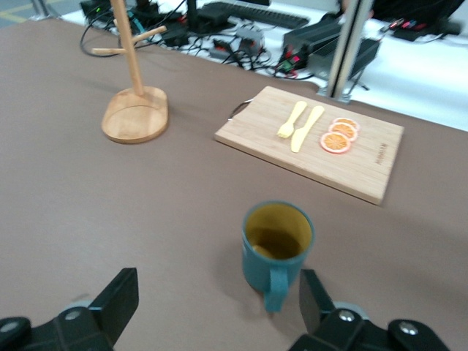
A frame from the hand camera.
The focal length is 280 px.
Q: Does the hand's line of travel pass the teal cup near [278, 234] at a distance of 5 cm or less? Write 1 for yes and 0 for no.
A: 0
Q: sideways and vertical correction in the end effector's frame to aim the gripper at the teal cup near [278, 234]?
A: 68 mm to the right, 32 mm down.
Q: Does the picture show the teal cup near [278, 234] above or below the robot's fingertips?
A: Above.
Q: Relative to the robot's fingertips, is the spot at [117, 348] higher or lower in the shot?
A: Lower.
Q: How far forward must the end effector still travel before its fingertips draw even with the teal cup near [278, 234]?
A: Approx. 217 mm.
